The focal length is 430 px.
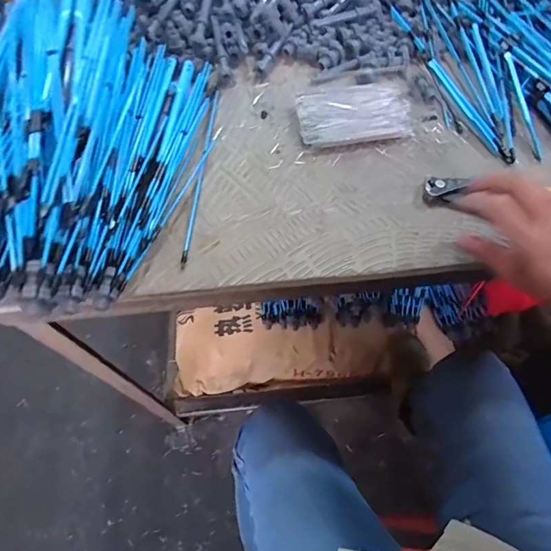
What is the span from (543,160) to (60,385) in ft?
3.768

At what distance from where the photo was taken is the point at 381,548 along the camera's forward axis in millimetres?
470

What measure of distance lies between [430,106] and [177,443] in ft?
2.989

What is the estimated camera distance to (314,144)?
480 mm

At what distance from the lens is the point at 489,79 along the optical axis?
503 mm

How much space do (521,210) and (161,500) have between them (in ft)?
3.264

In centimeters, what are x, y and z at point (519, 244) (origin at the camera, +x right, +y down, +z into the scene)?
(19.5, -2.5, 33.7)

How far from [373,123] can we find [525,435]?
1.365 feet

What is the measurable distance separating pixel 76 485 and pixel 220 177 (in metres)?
0.913

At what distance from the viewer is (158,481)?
1.021 meters

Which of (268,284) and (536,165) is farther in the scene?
(536,165)

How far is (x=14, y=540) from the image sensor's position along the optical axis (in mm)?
980

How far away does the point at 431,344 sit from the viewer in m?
0.978

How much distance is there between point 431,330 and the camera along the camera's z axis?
974 millimetres

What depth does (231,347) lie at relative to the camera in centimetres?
97.7

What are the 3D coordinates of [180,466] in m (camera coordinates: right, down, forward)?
(-0.225, 0.455, 1.025)

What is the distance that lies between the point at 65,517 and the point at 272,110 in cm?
101.4

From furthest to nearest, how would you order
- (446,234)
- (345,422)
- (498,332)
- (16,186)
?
(345,422) → (498,332) → (446,234) → (16,186)

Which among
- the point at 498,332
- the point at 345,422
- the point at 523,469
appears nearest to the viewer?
the point at 523,469

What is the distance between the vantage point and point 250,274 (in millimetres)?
413

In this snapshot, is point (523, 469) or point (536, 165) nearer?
point (536, 165)

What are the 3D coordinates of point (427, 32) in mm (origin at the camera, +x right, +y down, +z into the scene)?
(190, -305, 531)

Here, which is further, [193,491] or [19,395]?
[19,395]
